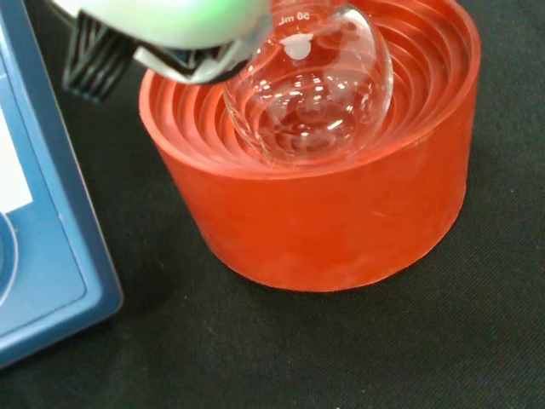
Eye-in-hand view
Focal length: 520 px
**In terms of distance from the camera, does the surface at (37, 143) exceed the red ribbed stand at (341, 204)? True or false?**
true

**Depth to the surface at (520, 77), please. Answer in centimetres. Digits only.**
19.4

**how much deeper in the frame is the surface at (501, 36) than the surface at (327, 52)
Answer in centimetres. Digits only.**
6.4

**Report the point-to-point distance between the surface at (520, 77) and the red ribbed stand at (341, 204). Answer in centimetres. Digits only.**
11.2

